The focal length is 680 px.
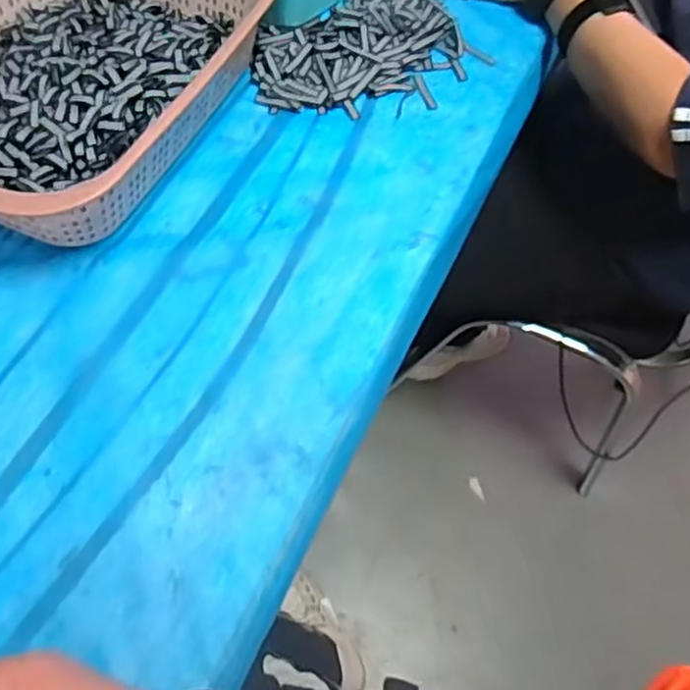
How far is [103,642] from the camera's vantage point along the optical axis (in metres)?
0.437

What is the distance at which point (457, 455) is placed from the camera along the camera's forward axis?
128.4 centimetres

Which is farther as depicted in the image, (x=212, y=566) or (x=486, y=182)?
(x=486, y=182)

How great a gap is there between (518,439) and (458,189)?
75.9 centimetres

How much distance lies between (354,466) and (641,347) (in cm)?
51.5

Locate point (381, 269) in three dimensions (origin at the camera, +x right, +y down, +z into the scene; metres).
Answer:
(0.029, -0.065, 0.570)

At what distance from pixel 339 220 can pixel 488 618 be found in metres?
0.855

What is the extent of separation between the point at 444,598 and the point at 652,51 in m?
0.896

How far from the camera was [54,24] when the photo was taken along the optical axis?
0.609 m

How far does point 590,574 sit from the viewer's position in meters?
1.241

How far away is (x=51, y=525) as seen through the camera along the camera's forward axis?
18.20 inches

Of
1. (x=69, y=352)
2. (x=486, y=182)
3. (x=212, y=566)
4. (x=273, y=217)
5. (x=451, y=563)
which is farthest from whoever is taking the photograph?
(x=451, y=563)

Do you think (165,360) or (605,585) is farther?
(605,585)

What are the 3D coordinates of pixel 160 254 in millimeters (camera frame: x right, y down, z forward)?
(-154, -76, 554)

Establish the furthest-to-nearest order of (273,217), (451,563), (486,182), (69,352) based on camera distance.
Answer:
1. (451,563)
2. (486,182)
3. (273,217)
4. (69,352)

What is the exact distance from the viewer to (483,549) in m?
1.241

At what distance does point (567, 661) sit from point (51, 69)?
1159 mm

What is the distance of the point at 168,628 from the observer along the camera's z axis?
44.6cm

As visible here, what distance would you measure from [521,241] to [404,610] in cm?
64.7

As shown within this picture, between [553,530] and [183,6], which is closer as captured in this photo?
[183,6]

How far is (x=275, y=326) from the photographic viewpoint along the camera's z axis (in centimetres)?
54.3

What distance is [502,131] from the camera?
680mm

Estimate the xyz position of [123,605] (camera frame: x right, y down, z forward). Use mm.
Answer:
(-142, 162, 447)
